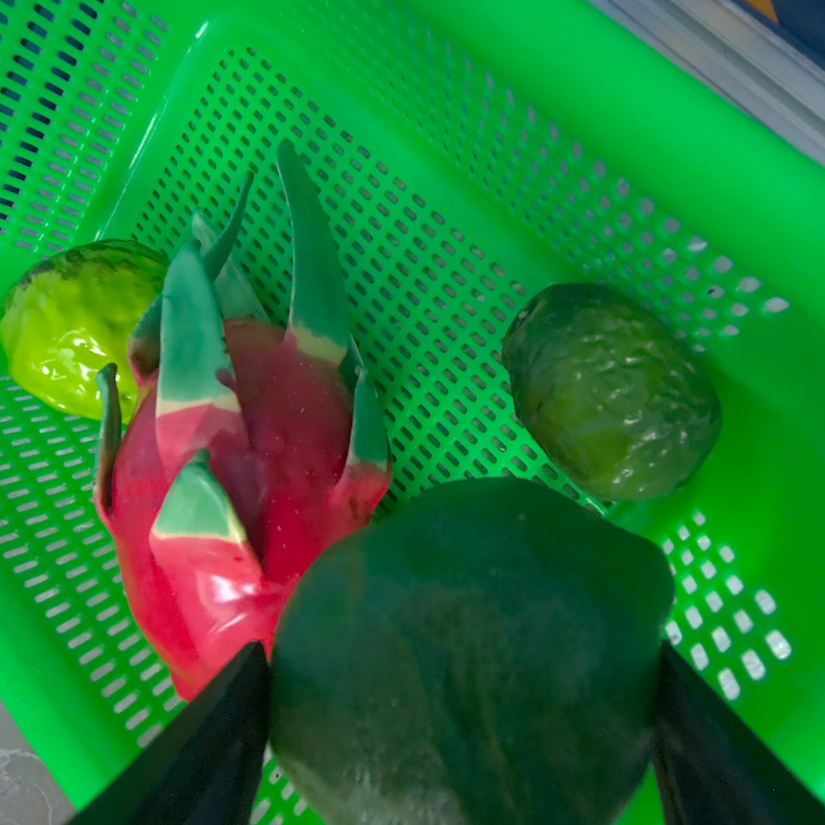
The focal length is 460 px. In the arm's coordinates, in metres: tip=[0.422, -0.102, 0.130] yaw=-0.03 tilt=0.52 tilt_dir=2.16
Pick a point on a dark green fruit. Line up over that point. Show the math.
Dark green fruit: pixel (616, 405)
Going straight down, the gripper lands at: (456, 664)
Error right in the picture ~ 0.032 m
Error up in the picture ~ 0.047 m
Picture right, in the arm's axes = (cos(yaw), sin(yaw)) = (cos(-0.03), sin(-0.03)) = (1.000, -0.030)
Picture up, in the arm's axes = (-sin(yaw), cos(yaw)) = (0.030, 1.000)
Move = error right * picture right + error up * picture up = 0.032 * (1.000, -0.030) + 0.047 * (0.030, 1.000) = (0.033, 0.046) m
Goal = tip + move = (0.422, -0.102) + (0.033, 0.046) = (0.455, -0.056) m
Distance to move = sqrt(0.033**2 + 0.046**2) = 0.057 m
Lined up to begin with (within 0.02 m)? 0.057 >= 0.02, so no
